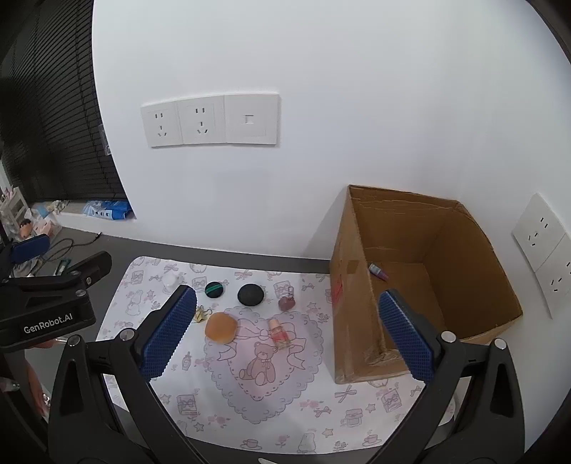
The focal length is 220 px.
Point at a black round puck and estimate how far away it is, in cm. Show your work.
Position in the image: (250, 295)
Opposite edges: (237, 294), (264, 294)
Size in the image = 264 - 237 = 27 px
Actual size ≈ 5.5 cm
Depth = focal length × actual size / size in the image = 220 × 5.5 / 27 = 44.8 cm
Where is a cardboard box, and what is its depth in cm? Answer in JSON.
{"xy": [437, 256], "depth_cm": 43.4}
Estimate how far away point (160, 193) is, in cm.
42.3
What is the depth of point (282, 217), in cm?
44.7
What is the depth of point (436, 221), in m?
0.406
